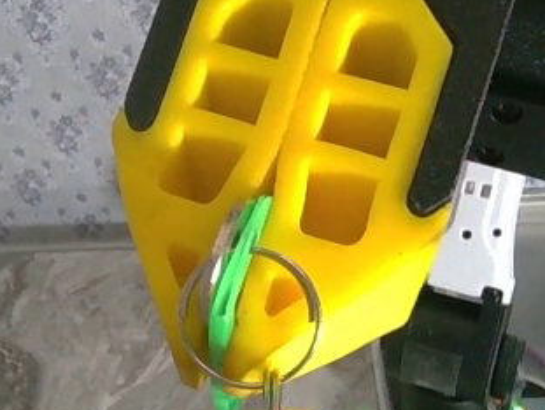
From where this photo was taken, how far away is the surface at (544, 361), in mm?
569 millimeters
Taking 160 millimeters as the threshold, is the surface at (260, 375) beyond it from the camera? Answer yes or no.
No
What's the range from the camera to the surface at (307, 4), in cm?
10 centimeters
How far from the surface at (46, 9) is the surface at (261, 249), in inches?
26 inches
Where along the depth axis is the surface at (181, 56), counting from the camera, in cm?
10 centimeters
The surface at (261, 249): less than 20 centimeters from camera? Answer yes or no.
Yes
